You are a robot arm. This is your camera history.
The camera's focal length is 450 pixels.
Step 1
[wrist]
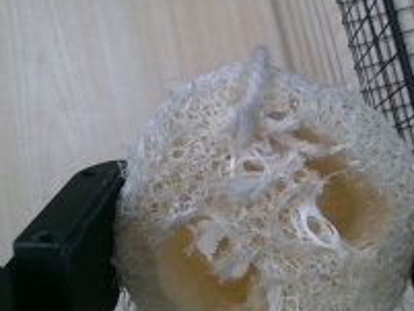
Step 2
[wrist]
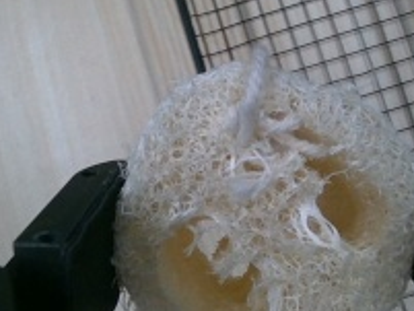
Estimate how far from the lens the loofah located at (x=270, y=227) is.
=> Approximately 0.07 metres.
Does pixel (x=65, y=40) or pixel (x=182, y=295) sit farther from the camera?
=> Pixel (x=65, y=40).
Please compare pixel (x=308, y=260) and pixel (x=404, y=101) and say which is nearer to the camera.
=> Pixel (x=308, y=260).
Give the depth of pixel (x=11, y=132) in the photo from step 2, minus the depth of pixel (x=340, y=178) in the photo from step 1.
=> 0.20 metres.
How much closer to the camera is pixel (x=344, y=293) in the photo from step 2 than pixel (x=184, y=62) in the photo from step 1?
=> 0.18 metres.
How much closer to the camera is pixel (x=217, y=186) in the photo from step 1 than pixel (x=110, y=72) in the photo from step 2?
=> 0.20 metres.
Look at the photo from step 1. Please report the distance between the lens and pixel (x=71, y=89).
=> Approximately 0.26 metres.
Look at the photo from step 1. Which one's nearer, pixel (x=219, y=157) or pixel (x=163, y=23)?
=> Pixel (x=219, y=157).
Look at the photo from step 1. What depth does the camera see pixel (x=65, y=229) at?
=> Approximately 0.07 metres.
